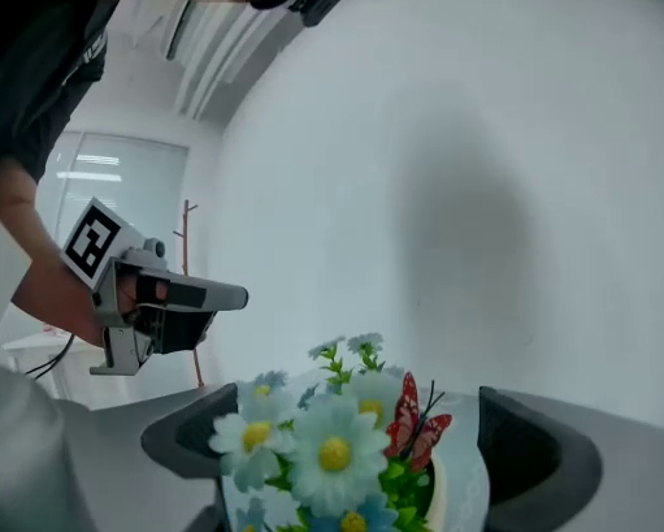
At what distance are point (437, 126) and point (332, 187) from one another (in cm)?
28.6

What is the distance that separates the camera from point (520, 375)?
18.6 cm

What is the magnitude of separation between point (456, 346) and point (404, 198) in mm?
288

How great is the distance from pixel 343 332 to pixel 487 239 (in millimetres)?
346

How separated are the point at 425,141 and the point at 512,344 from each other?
395 mm

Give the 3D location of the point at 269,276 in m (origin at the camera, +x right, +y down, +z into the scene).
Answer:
(-0.218, 0.034, 0.681)

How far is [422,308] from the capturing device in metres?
0.32

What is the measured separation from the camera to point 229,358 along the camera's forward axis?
0.95m

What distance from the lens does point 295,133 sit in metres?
0.67

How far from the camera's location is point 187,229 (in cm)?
129.3

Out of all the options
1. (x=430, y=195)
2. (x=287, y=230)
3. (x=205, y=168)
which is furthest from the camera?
(x=205, y=168)

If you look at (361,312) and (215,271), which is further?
(215,271)

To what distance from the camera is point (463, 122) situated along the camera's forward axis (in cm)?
27.7

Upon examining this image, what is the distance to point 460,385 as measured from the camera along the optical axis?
9.72 inches

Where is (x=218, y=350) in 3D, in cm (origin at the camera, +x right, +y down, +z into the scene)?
(-71.1, 50.0, 107.9)

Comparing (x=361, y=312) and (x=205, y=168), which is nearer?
(x=361, y=312)

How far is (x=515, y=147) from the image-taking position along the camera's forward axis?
215mm

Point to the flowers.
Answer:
[332, 453]
